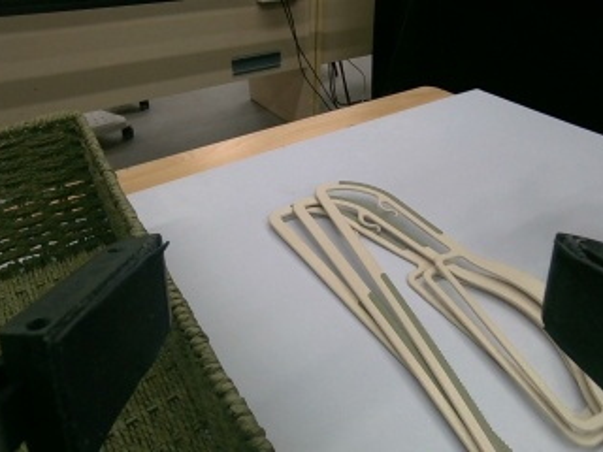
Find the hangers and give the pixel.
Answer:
(385, 289)

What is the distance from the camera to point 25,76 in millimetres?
1215

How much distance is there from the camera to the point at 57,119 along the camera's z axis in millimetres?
304

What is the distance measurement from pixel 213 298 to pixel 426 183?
0.270m

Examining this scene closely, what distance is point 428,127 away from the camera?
0.576m

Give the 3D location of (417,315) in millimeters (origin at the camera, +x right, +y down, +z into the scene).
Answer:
(89, 68, 309)

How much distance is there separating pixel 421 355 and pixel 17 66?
1.392 meters

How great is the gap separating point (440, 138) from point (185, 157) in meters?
0.340

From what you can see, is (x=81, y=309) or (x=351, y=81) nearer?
(x=81, y=309)

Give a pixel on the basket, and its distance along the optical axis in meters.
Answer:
[10,189], 0.310 meters

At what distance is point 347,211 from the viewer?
1.367 feet

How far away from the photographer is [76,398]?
0.062 m

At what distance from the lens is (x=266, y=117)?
2079 millimetres

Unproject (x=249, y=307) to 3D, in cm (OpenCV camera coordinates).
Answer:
(-3.9, 6.3, 31.6)

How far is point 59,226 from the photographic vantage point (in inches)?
13.61

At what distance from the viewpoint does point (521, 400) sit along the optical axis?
25.5 centimetres

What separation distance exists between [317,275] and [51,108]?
4.273 feet

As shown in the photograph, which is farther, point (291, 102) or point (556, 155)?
point (291, 102)

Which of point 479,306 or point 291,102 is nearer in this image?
point 479,306
